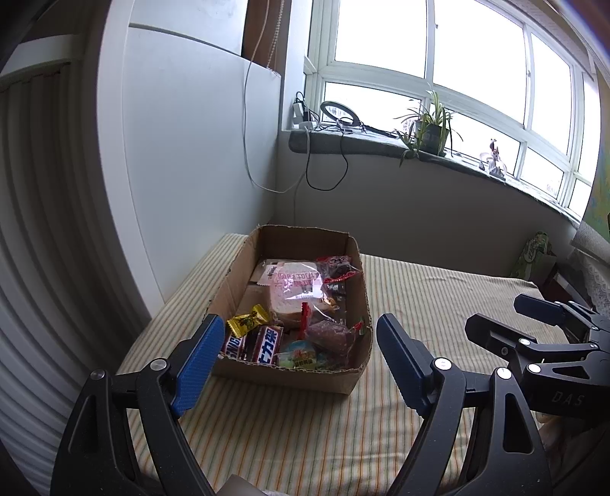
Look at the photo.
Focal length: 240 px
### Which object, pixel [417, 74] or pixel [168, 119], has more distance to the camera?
pixel [417, 74]

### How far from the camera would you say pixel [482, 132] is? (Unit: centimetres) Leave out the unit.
109.1

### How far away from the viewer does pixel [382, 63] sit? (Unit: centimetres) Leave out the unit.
104.3

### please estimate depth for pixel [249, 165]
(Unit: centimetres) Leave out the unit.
55.9

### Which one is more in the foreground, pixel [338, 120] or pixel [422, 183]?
pixel [422, 183]

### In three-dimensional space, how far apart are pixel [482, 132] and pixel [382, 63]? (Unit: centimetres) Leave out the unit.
82.4

